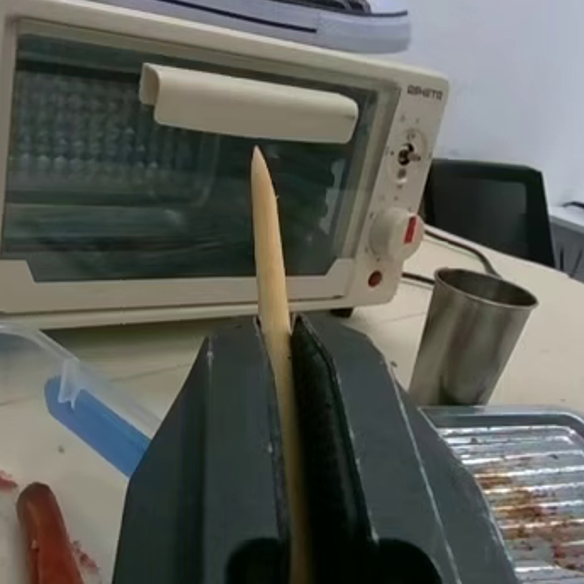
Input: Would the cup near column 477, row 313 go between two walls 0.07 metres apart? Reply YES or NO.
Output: YES
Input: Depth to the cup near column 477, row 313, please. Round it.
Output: 0.39 metres from the camera.
